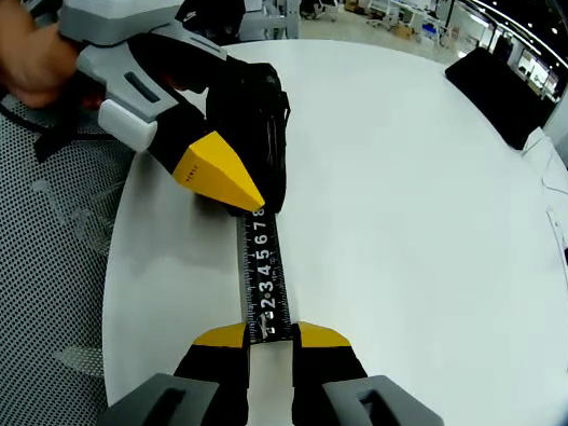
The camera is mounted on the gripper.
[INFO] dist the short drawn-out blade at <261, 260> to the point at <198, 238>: 5.9 cm
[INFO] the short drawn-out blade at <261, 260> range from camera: 12.4 cm
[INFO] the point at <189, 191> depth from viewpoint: 17.6 cm
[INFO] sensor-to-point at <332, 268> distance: 14.7 cm
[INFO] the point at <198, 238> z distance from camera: 15.6 cm
